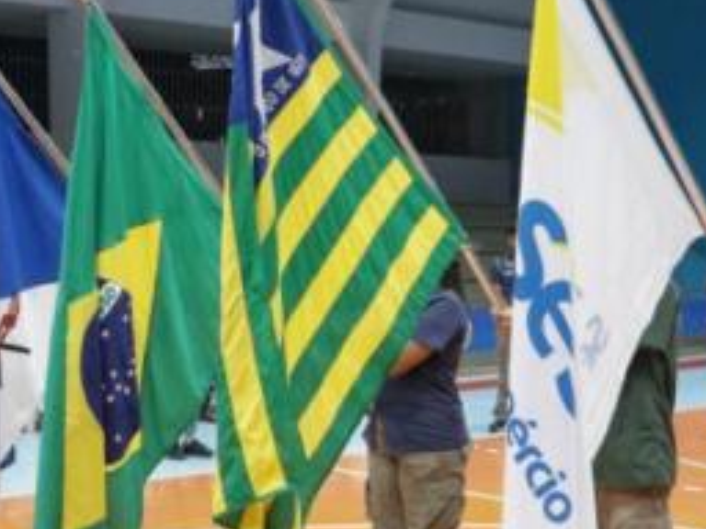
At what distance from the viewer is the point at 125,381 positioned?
19.1 ft

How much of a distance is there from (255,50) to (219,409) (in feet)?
4.46

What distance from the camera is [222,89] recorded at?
24.6 meters

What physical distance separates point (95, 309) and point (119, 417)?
439 millimetres

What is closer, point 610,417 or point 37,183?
point 610,417

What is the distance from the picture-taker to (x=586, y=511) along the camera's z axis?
14.8 feet

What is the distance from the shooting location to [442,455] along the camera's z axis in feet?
18.5

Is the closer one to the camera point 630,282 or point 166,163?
point 630,282

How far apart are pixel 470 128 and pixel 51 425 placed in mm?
24102

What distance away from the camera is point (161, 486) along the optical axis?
36.3 feet

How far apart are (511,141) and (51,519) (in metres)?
23.7

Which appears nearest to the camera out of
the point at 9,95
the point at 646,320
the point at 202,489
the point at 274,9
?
the point at 646,320

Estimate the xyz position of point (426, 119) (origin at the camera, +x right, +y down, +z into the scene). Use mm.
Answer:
(1450, -2854, 28548)

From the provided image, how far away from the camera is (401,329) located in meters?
5.17

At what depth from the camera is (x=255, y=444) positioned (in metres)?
5.17

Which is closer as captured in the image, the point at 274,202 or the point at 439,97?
the point at 274,202

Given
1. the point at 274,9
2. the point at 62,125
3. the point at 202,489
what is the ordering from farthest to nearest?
the point at 62,125 > the point at 202,489 > the point at 274,9

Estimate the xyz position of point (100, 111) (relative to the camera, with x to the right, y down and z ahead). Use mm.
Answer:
(-1040, -631, 6041)

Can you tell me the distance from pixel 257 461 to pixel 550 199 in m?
1.41

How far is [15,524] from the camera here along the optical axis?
9559mm

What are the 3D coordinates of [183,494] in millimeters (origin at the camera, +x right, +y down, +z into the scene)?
(-1254, 1707, 10696)

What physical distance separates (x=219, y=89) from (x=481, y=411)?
1047 centimetres

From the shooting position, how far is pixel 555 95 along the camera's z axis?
15.7 feet
